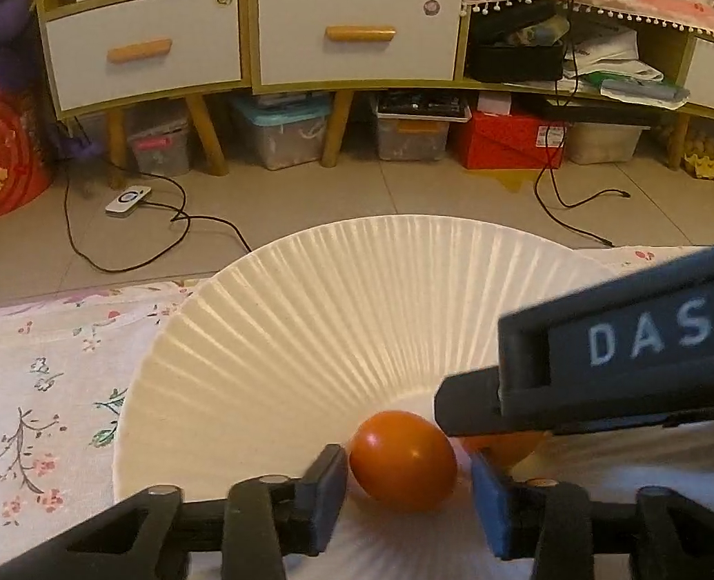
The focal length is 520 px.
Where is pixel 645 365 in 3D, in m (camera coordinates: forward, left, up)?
(0.060, -0.038, -0.009)

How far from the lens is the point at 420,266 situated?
0.216 m

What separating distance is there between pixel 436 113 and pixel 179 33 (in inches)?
19.88

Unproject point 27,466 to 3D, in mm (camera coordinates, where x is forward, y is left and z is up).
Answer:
(164, 132, -65)

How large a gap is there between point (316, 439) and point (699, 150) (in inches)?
55.46

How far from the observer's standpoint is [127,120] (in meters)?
0.910

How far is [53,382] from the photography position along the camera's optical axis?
20.0 centimetres

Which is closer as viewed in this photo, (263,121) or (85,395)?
(85,395)

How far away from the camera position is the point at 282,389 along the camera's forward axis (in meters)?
0.180

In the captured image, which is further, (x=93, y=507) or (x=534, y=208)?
(x=534, y=208)

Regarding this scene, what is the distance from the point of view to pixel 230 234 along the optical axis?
0.844 m

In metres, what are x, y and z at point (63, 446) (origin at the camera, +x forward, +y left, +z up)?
(0.174, 0.119, -0.058)

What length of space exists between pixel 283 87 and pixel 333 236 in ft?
2.497

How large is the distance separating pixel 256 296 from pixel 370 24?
785 mm

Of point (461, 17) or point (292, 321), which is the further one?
point (461, 17)

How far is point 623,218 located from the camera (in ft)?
3.015

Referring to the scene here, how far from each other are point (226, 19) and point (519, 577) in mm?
893

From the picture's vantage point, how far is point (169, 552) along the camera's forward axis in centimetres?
7.4

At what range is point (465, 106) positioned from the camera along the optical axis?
0.965m

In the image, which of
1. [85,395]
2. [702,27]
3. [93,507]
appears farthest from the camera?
[702,27]

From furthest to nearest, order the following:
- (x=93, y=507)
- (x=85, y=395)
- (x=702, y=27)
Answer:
(x=702, y=27), (x=85, y=395), (x=93, y=507)

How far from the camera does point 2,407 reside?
18.7 cm

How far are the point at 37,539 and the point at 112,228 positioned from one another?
82.4 centimetres
